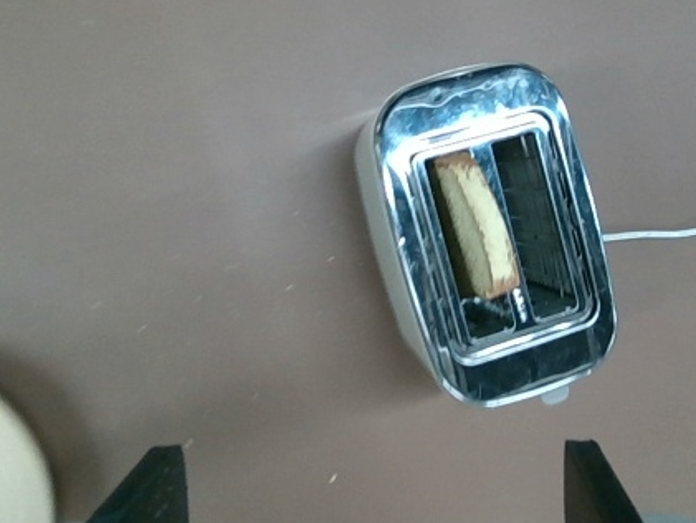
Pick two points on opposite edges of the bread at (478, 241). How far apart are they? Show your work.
True size ≈ 10.5 cm
Opposite edges: (456, 152), (493, 296)
Apparent size = √((493 − 456)² + (296 − 152)²) = 149 px
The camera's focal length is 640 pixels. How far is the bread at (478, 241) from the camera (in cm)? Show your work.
Distance = focal length × true size ÷ apparent size = 640 × 10.5 ÷ 149 = 45.1 cm
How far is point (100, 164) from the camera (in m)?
0.586
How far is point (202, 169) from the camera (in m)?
0.602
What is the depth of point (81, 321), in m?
0.588
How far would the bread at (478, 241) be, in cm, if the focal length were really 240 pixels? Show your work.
Distance = focal length × true size ÷ apparent size = 240 × 10.5 ÷ 149 = 16.9 cm
